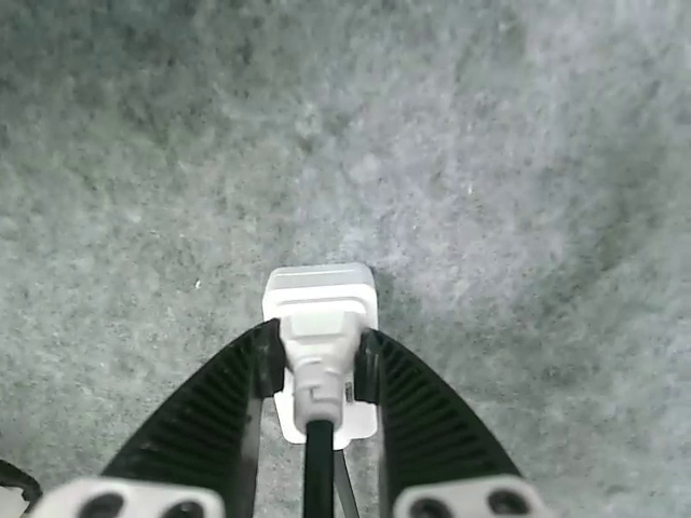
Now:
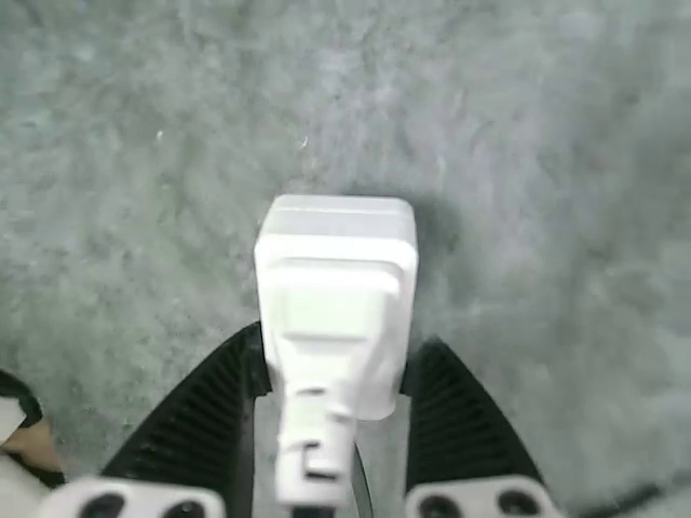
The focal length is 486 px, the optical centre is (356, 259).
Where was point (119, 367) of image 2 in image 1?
hidden
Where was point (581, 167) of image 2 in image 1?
[575, 332]
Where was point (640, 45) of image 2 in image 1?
[633, 247]
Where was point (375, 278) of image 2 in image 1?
moved
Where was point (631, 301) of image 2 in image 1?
[614, 434]
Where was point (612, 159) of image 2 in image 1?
[603, 327]
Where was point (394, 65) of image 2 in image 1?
[413, 246]
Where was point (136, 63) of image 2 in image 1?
[176, 228]
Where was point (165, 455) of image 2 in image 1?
on the gripper
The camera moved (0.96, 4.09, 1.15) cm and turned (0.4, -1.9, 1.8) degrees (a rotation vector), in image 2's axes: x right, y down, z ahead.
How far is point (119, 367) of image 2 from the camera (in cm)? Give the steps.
Match in image 1: hidden, so can't triangulate
Depth: about 16.9 cm
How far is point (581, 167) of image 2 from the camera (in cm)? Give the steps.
Match in image 1: (575, 332)
Lens distortion: small
Without the rotation = (575, 332) rotated by (-0.4, 1.9, -1.8) degrees = (597, 329)
Disparity in y = 329 - 167 = 162 px
Pixels from centre = 329 - 259 = 70 px
Depth = (focal length * move down - pixels from centre * move ahead) / disparity = (486 * 4.09 - 70 * 1.15) / 162 = (1987.74 - 80.5) / 162 = 1907.24 / 162 = 11.8 cm
